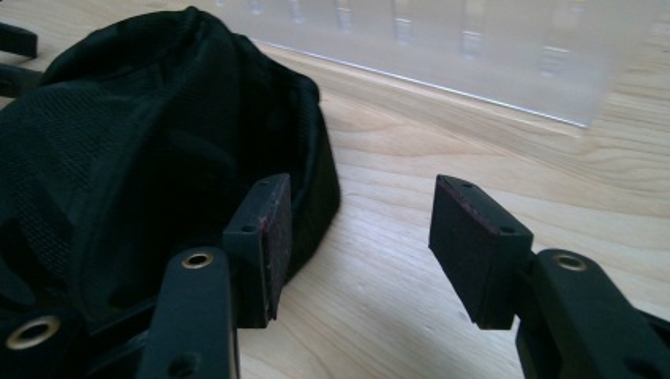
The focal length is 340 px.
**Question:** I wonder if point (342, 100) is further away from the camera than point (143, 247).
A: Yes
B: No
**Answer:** A

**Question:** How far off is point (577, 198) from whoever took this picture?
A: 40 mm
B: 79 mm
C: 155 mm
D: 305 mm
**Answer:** C

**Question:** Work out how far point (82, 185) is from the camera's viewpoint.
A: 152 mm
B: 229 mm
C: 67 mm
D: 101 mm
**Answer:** D

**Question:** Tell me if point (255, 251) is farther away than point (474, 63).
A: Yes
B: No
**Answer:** B

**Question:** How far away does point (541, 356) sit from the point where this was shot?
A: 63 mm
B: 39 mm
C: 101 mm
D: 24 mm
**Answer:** A

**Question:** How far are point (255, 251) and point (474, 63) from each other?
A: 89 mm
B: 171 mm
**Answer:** B

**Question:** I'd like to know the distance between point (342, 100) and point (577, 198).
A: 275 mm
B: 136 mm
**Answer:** B

